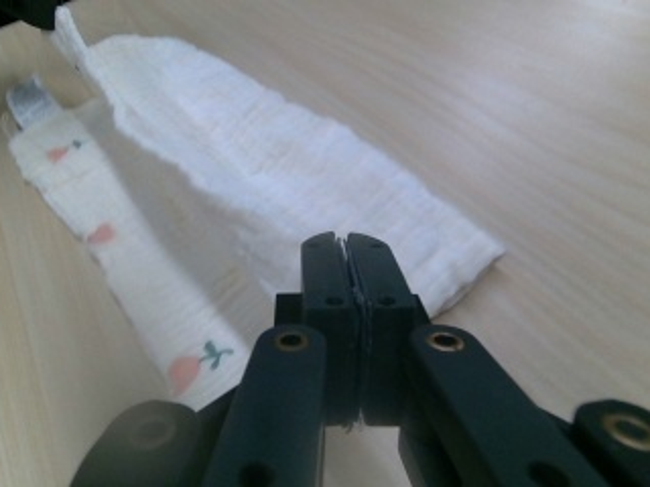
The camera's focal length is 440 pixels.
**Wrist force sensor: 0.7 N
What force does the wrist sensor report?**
The wrist sensor reports a force of 0.7 N.

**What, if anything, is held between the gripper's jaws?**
Nothing, the jaws are closed

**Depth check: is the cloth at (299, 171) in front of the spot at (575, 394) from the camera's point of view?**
Nope.

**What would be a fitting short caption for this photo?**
Gripper above a folded white cloth

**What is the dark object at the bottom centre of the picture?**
A robot gripper

